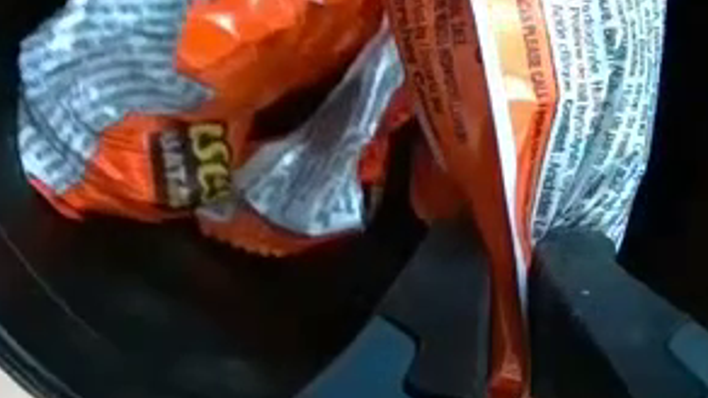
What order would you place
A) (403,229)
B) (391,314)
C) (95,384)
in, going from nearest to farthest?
(391,314) < (95,384) < (403,229)

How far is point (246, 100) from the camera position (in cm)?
12.2

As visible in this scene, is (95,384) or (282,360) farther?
(282,360)

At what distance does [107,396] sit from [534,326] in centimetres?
5.6

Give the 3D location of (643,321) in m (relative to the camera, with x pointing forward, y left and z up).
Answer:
(0.073, -0.027, -0.012)

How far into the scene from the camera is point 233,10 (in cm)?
10.9

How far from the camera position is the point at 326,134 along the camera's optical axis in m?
0.149

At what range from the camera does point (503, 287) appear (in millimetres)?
97

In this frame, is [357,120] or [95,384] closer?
[95,384]

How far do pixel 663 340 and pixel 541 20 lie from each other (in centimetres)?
4.2

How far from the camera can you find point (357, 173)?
15.1cm

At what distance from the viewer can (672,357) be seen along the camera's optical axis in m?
0.066

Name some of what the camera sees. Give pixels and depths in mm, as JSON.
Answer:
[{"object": "orange-wrapped candy", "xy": [541, 10], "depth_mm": 93}]

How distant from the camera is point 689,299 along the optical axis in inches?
5.33

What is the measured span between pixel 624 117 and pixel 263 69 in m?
0.053

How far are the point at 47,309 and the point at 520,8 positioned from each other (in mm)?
73

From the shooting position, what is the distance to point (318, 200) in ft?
0.493

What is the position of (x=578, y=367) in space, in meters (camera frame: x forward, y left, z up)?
(0.075, -0.022, -0.016)
